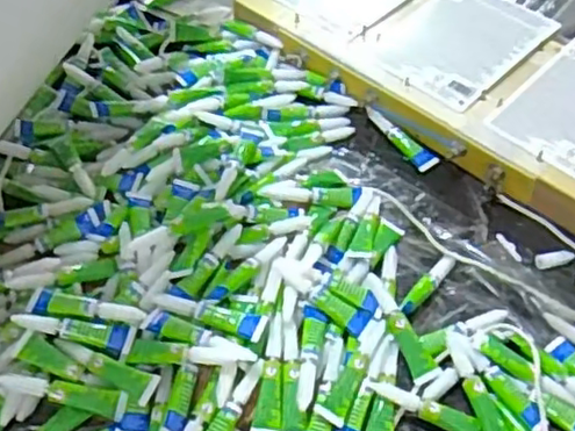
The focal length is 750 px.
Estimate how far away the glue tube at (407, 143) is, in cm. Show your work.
Opposite edges: (365, 108), (438, 164)
Physical span ≈ 8.2 cm
Span in pixels = sqrt((438 - 365)^2 + (164 - 108)^2) = 92 px
Distance = focal length * physical span / span in pixels = 750 * 8.2 / 92 = 66.8 cm
